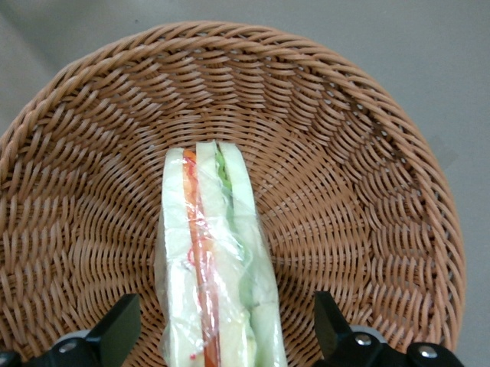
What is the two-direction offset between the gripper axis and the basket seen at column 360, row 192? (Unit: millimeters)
It's 92 millimeters to the right and 41 millimeters up.
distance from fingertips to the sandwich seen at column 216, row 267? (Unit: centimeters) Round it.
It measures 4 centimeters.
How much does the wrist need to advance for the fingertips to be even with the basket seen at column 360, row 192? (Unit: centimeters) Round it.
About 5 centimeters.
